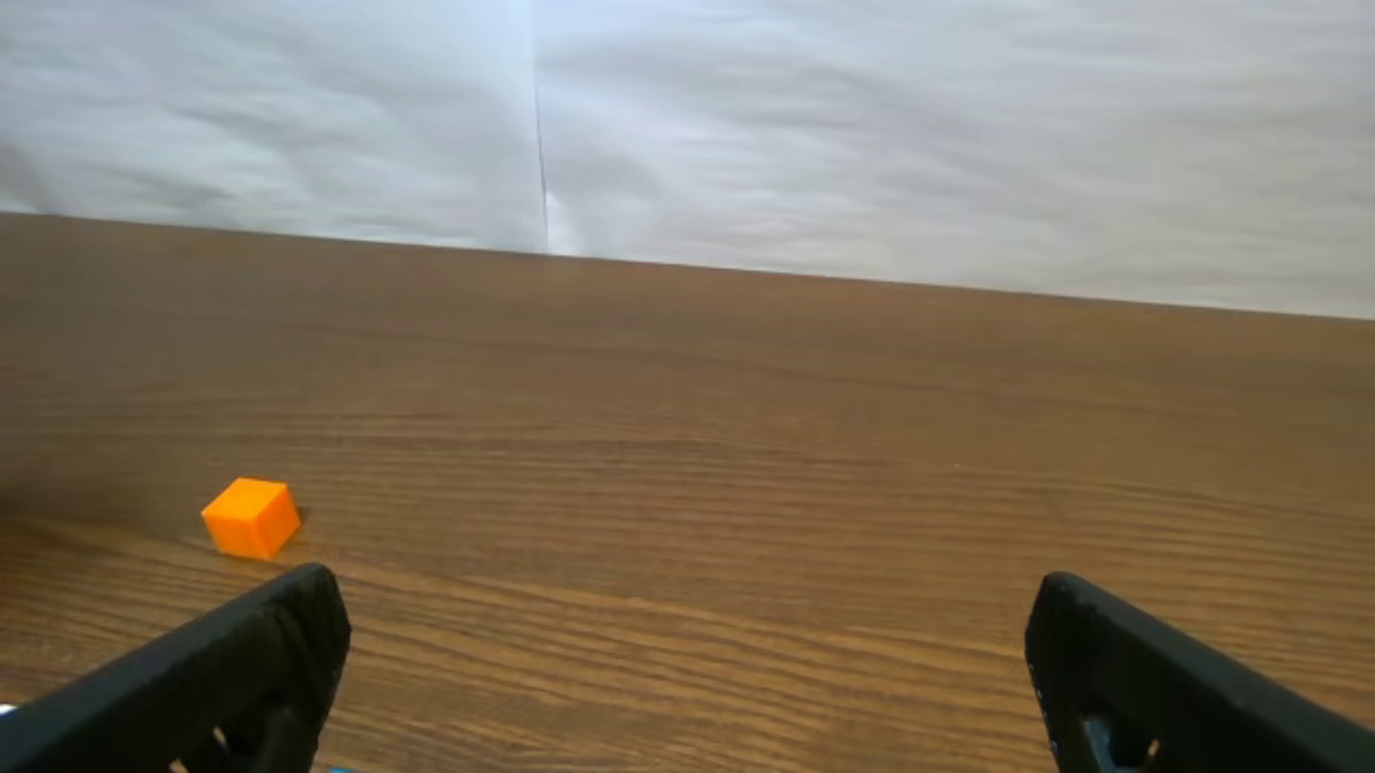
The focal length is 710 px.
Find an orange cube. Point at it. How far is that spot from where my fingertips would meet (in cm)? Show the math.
Where the fingertips would meet: at (686, 609), depth ≈ 9.9 cm
Orange cube: at (250, 516), depth ≈ 32.3 cm
Forward = object depth − fingertip depth = 32.3 − 9.9 = 22.4 cm
Right of the fingertips ≈ -20.1 cm
Down from the fingertips ≈ 2.6 cm
Straight-line distance = √(forward² + right² + down²) = √(22.4² + (-20.1)² + 2.6²) = 30.2 cm
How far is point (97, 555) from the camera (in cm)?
33.2
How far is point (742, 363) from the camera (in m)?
0.494
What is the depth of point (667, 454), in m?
0.407
